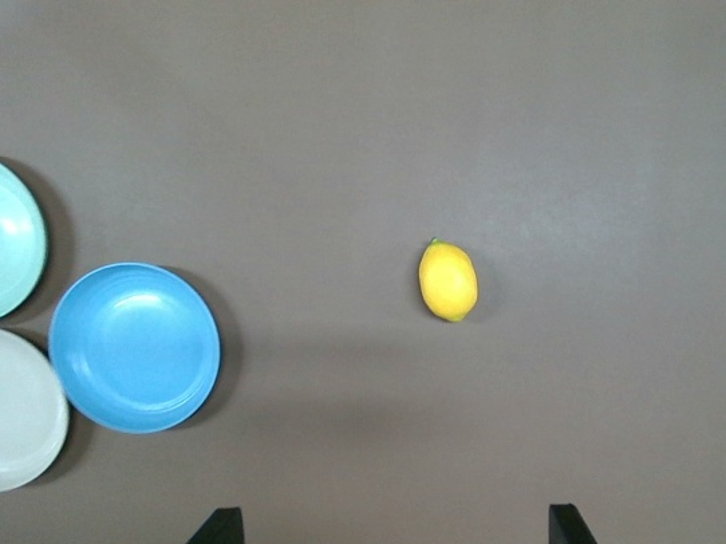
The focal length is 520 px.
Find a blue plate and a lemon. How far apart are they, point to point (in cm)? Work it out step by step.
Blue plate: at (131, 341), depth: about 60.9 cm
Lemon: at (448, 275), depth: about 53.7 cm
Offset across the image: about 37.8 cm
Depth offset = 60.9 - 53.7 = 7.2 cm
Distance = sqrt(offset across the image^2 + depth offset^2) = sqrt(37.8^2 + 7.2^2) = 38.5 cm
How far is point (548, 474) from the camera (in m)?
0.616
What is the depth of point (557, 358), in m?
0.600
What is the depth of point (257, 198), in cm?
59.1
